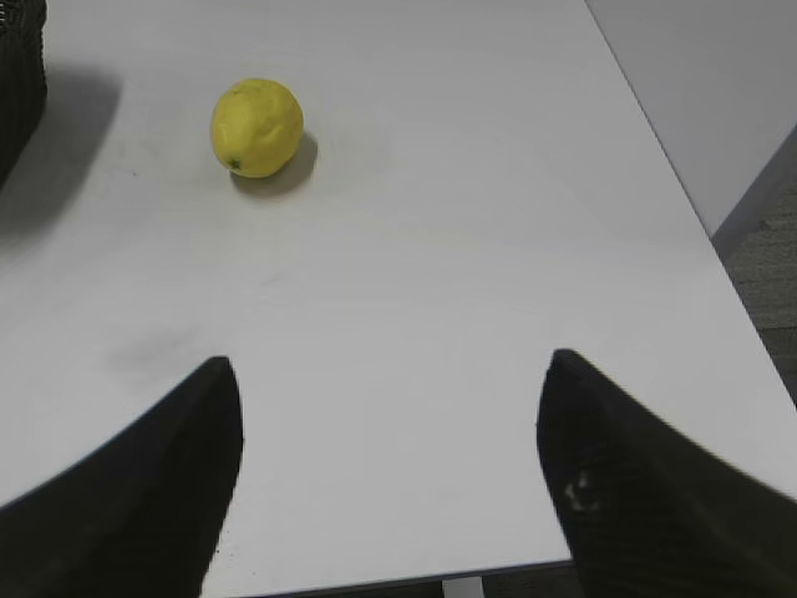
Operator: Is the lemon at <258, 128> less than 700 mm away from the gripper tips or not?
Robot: yes
